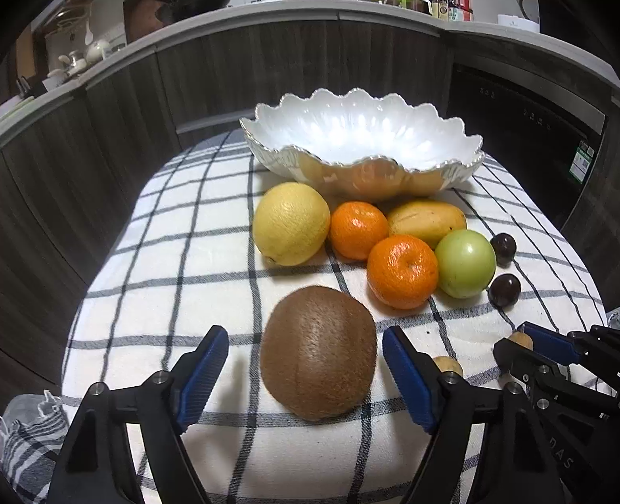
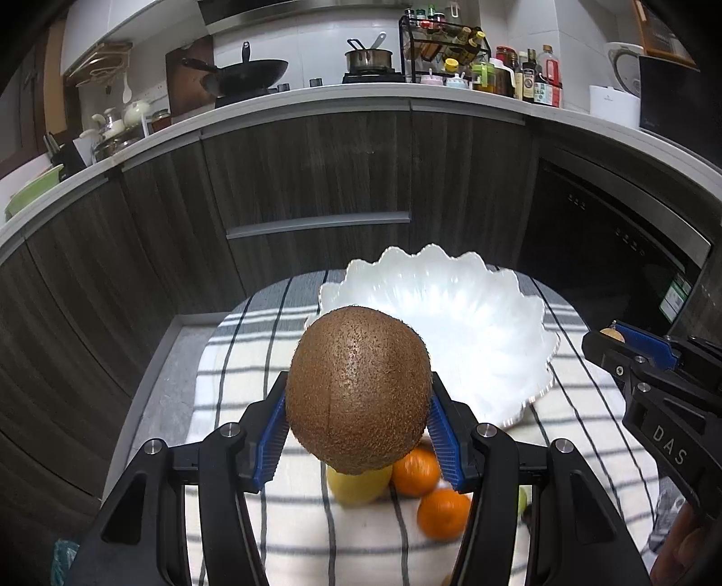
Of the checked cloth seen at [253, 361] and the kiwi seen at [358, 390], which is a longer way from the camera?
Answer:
the checked cloth
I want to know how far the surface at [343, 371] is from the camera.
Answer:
8.3 centimetres
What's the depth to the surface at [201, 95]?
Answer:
85.3 centimetres
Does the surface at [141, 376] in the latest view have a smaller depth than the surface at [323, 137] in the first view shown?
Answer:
no
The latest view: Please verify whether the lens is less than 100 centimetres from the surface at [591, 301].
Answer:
yes
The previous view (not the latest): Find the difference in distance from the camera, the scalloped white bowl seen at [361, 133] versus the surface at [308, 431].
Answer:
24.1 centimetres
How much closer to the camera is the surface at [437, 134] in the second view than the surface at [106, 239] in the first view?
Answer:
12.7 centimetres
